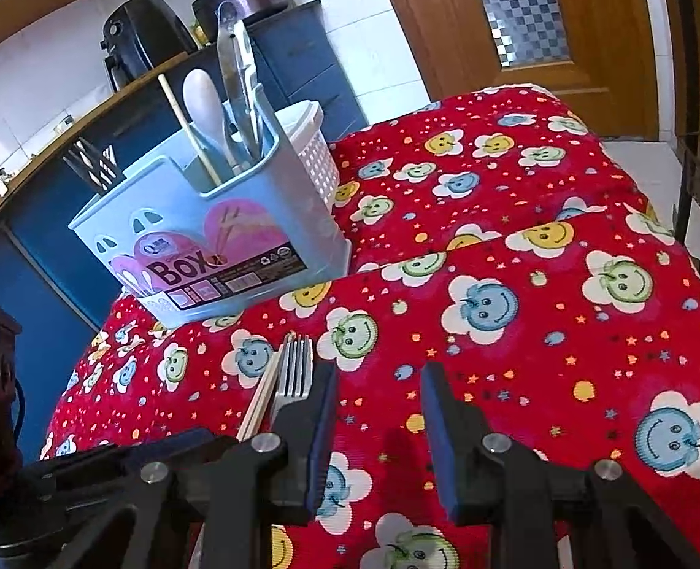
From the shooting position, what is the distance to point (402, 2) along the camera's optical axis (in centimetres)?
100.0

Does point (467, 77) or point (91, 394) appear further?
point (467, 77)

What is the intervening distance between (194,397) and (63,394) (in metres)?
0.253

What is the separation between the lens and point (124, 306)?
411mm

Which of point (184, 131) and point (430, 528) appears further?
point (184, 131)

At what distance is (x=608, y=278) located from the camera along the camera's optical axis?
15.6cm

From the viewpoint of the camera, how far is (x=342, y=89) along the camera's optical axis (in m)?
1.302

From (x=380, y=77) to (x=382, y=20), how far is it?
23.8 centimetres

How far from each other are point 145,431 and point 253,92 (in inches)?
9.72

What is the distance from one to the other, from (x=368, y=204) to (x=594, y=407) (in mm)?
247

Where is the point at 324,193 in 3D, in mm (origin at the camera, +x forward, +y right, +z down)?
(326, -23, -81)

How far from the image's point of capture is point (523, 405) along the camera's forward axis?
13.8 centimetres

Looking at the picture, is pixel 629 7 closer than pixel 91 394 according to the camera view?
No

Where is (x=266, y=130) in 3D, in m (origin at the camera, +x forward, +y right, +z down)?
(0.224, -0.055, -0.098)

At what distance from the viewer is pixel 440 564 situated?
0.356 feet

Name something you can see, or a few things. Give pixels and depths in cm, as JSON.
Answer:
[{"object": "fork", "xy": [294, 367], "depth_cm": 21.2}, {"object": "white spoon", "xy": [202, 97], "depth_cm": 21.9}]

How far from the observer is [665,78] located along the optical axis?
0.769m

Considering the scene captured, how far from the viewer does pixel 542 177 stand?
0.790 feet
